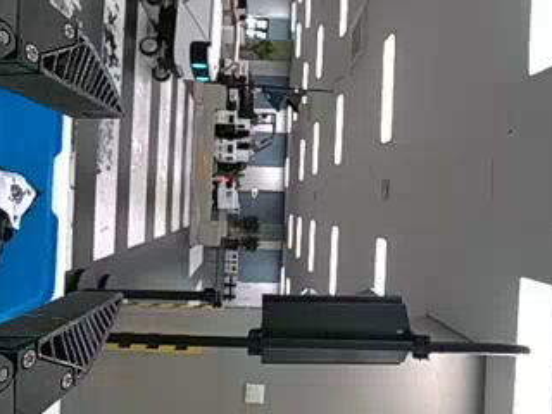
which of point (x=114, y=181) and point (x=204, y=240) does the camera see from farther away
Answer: Point (x=204, y=240)
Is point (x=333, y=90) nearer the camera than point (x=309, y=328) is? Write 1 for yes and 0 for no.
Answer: 0
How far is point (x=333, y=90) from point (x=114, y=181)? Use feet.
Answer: Approximately 17.7 feet
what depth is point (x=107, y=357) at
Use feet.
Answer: Approximately 7.9 feet
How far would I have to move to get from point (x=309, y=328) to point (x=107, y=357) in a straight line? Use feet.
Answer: Approximately 4.9 feet
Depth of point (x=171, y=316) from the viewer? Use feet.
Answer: Approximately 9.5 feet
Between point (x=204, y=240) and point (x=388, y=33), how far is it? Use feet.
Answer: Approximately 15.9 feet
